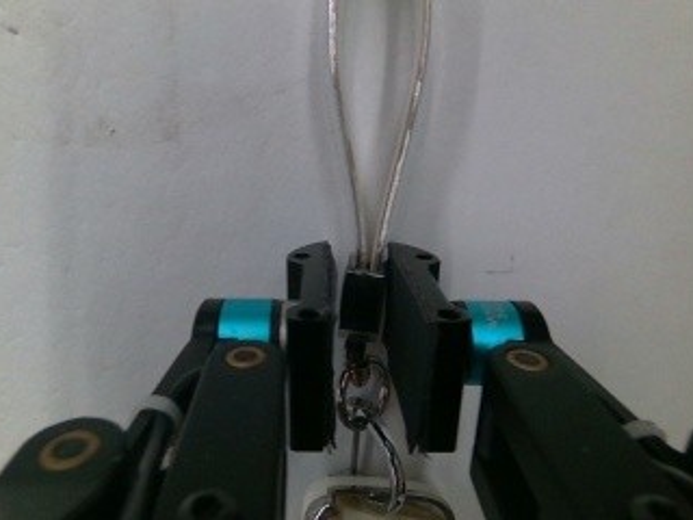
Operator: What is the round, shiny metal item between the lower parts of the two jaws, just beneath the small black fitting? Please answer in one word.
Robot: Ring
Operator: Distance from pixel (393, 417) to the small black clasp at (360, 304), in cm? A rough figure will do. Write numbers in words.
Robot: three centimetres
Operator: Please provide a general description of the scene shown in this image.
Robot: A black mechanical gripper with bright blue metallic accents extends from the bottom of the image over a pale, lightly marked surface. Between its two jaws is a small black fitting attached to a clear looped cord, with shiny metal hardware below it. Part of a pale object with a metallic edge is visible at the bottom of the picture.
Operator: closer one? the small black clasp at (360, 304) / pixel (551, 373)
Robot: pixel (551, 373)
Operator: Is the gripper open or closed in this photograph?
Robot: The gripper is mostly closed, with only a narrow gap between its jaws.
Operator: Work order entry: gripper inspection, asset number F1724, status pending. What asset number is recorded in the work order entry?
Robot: Asset number F1724
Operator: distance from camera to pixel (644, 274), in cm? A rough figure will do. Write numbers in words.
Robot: twelve centimetres
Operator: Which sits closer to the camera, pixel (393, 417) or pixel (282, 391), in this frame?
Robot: pixel (282, 391)
